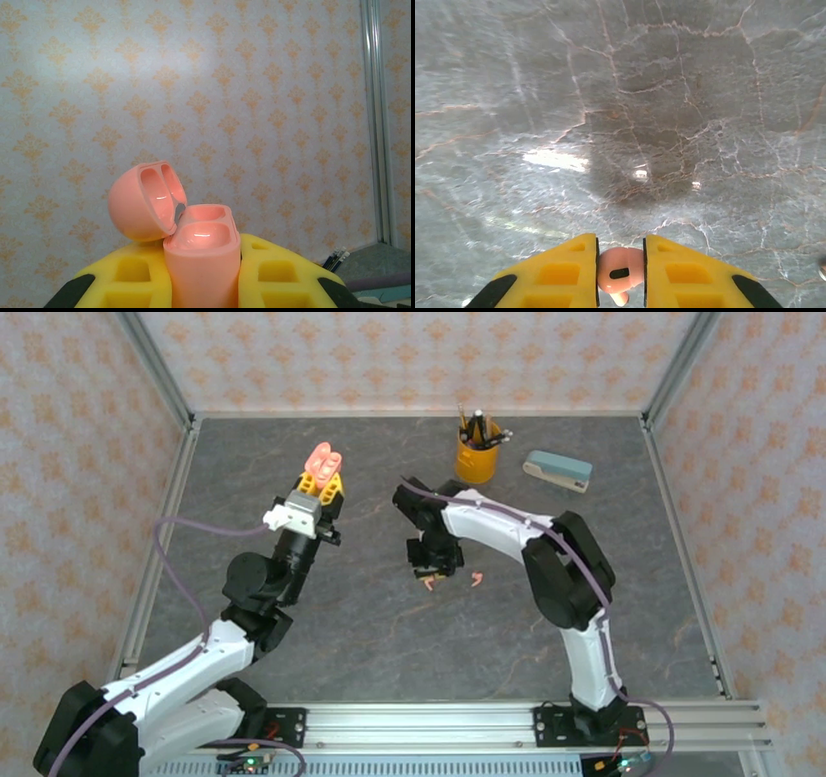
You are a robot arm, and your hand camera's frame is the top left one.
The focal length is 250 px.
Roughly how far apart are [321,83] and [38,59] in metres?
0.701

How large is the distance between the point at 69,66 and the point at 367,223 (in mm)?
929

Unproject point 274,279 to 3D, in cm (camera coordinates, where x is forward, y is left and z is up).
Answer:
(7.8, -2.3, -3.9)

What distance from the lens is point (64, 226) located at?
51.7 cm

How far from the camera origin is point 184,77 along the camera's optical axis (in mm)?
588

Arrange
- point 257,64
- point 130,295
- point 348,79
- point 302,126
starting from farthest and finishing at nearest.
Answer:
point 348,79, point 302,126, point 257,64, point 130,295

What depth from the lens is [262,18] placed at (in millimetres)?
650

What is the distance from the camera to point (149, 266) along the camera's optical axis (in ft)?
0.242

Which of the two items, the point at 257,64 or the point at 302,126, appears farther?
the point at 302,126

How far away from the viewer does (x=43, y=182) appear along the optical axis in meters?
0.502

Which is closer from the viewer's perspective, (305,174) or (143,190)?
(143,190)

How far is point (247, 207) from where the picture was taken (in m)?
0.653

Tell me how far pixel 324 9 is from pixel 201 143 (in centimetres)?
53.4

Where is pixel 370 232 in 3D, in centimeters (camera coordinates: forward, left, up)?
(79.6, -53.4, -24.8)

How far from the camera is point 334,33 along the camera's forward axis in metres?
0.727

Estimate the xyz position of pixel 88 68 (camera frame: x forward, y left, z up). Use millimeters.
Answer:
(523, 238, 180)

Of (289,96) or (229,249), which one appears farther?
(289,96)

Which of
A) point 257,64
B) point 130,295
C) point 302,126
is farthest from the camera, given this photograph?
point 302,126

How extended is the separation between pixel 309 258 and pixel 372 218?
0.862 ft

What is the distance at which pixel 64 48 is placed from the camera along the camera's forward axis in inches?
19.96

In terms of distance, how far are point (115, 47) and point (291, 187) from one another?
56.0 cm

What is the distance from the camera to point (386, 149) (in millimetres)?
757

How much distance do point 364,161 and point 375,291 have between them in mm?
415
